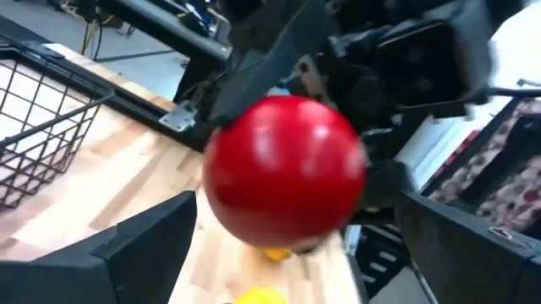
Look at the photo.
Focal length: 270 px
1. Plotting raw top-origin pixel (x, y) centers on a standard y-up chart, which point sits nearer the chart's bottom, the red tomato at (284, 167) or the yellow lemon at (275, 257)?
The red tomato
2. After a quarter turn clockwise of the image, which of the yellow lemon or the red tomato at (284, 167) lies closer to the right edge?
The red tomato
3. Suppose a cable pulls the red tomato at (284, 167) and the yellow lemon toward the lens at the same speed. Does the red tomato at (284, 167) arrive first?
Yes
